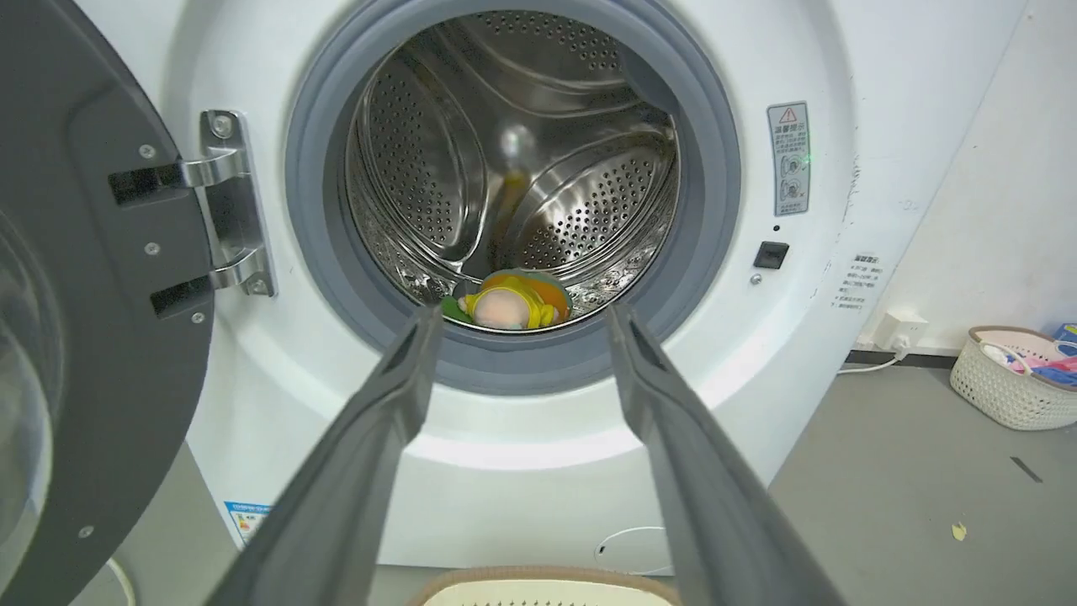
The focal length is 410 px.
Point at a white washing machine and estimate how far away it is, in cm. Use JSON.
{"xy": [690, 93], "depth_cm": 26.9}
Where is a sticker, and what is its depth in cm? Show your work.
Pixel: (787, 116)
Edge pixels: (786, 103), (794, 213)
Size in pixels = √((794 − 786)² + (213 − 103)²) = 110 px
Real size ≈ 8.1 cm
Depth = focal length × real size ÷ size in pixels = 410 × 8.1 ÷ 110 = 30.2 cm
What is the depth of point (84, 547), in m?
0.254
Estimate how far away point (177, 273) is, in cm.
26.1
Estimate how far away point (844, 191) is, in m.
0.290
